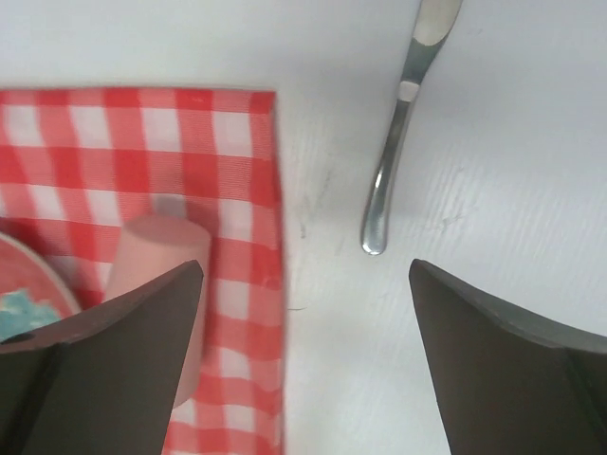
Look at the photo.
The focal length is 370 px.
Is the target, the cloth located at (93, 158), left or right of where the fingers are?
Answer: Left.
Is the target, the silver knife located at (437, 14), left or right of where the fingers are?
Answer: Right.
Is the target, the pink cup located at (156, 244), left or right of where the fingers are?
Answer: Left.
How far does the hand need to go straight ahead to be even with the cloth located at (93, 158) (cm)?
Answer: Estimated 14.9 cm.
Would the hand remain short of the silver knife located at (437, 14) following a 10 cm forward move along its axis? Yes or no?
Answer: Yes
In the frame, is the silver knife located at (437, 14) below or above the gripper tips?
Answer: In the frame, the silver knife located at (437, 14) is above the gripper tips.
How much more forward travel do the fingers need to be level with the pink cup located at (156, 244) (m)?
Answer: Close to 0.066 m.
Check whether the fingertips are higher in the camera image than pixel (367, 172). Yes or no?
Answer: No.
